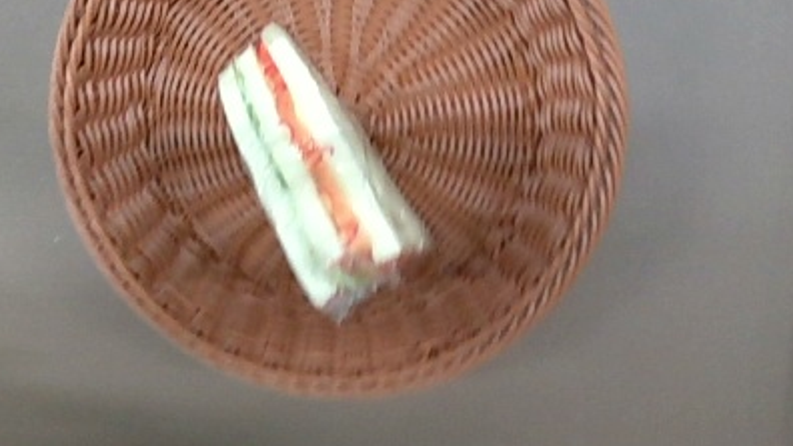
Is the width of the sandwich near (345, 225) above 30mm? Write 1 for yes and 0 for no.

1

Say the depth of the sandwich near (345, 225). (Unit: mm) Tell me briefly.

Its depth is about 345mm.

